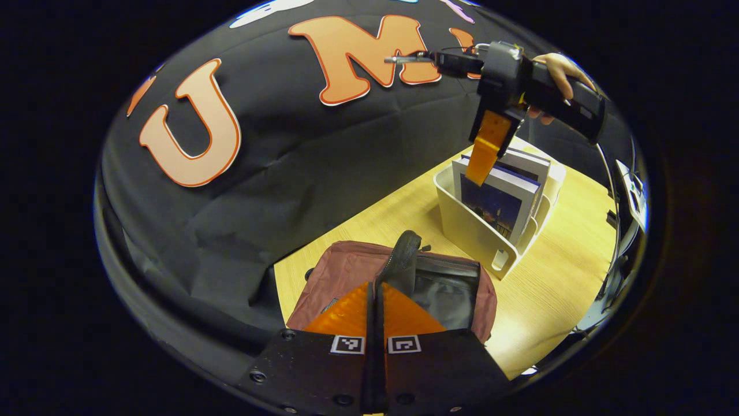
From where the picture was taken, the spot at <342, 81> is about 31 centimeters away.
From the viewpoint of this photo, the spot at <268, 236> is 49 centimeters away.
Judging by eye, the spot at <376, 71> is 31 centimeters from the camera.
The distance from the camera to the spot at <379, 214> is 60 centimeters.
